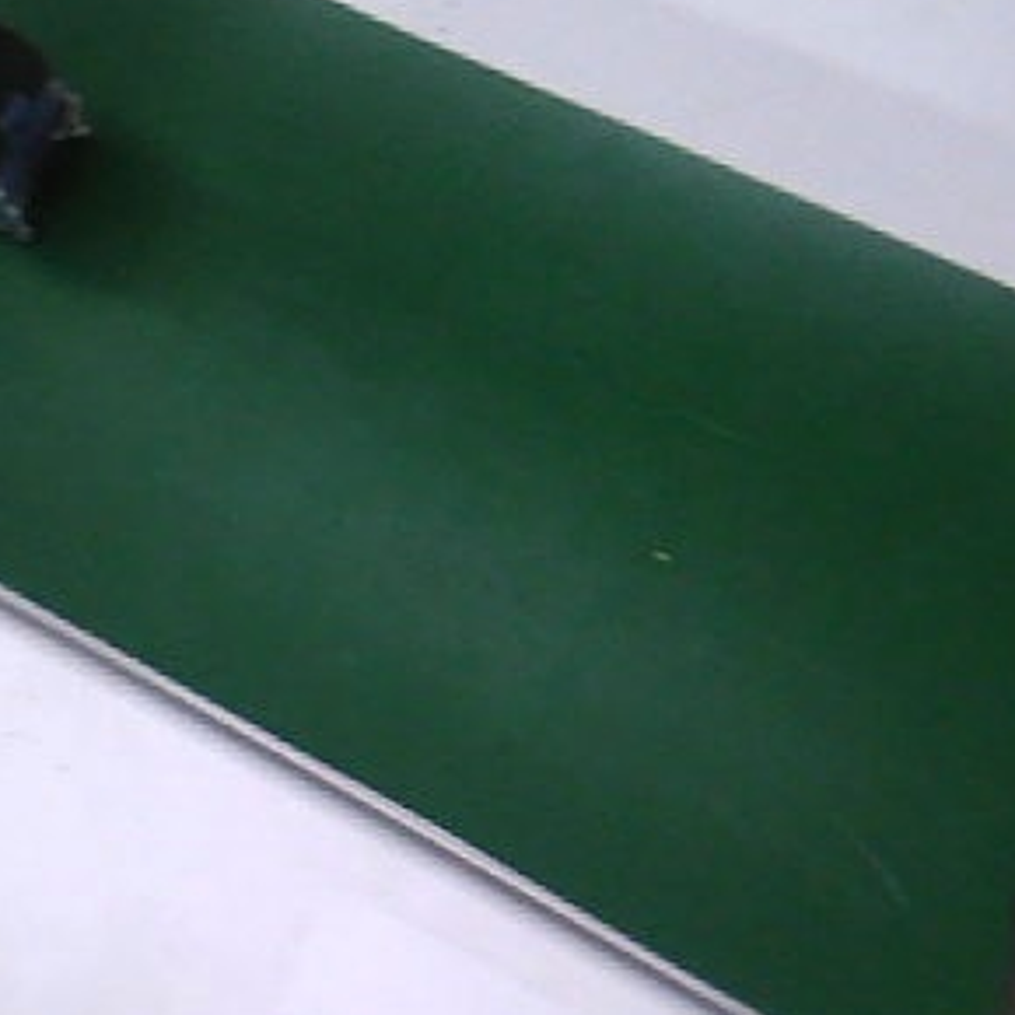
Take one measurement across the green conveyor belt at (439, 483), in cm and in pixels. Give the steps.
Real span ≈ 14.4 cm
Endpoints: (323, 757), (594, 119)
Span in the image = √((594 - 323)² + (757 - 119)²) = 693 px
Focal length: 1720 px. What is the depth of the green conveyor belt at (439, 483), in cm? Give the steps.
Distance from the camera = focal length × real span / span in the image = 1720 × 14.4 / 693 = 35.7 cm
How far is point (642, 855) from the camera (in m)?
0.32
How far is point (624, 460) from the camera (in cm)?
33.8
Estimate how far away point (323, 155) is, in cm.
36.8
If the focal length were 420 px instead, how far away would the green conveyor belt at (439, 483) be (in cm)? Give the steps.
Distance from the camera = focal length × real span / span in the image = 420 × 14.4 / 693 = 8.7 cm
